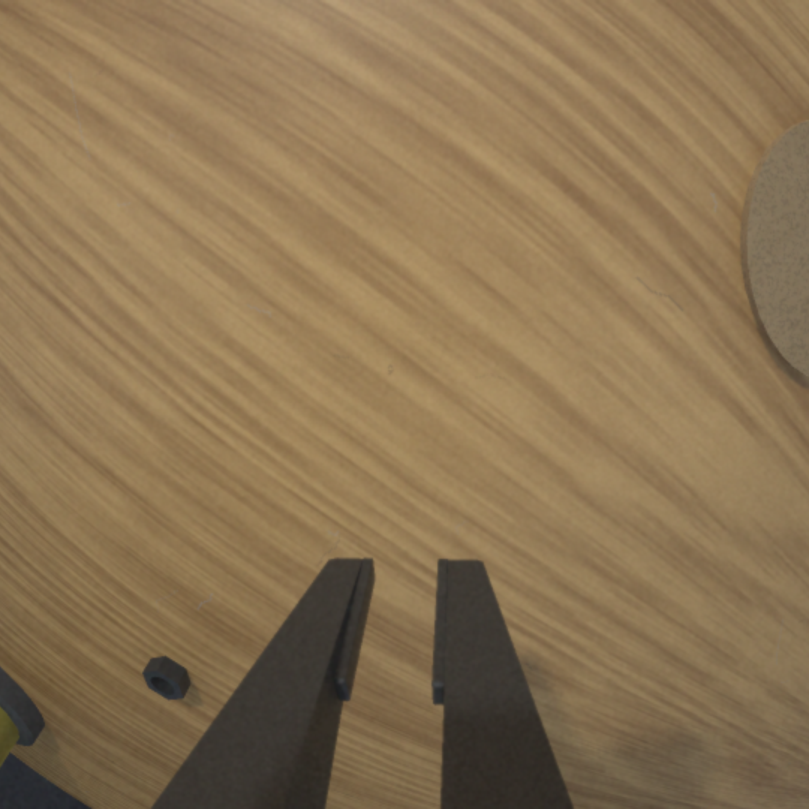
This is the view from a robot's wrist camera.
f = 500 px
To be level with the nut @ (170, 673), the gripper must still advance 48 mm.
In the gripper's camera frame, the direction toward the nut @ (170, 673) is down.
The left/right displacement of the nut @ (170, 673) relative to the tool tip is 115 mm left.
Lining the jaws up with the spot at (375, 9) requires a translation of 12 mm left and 126 mm up.
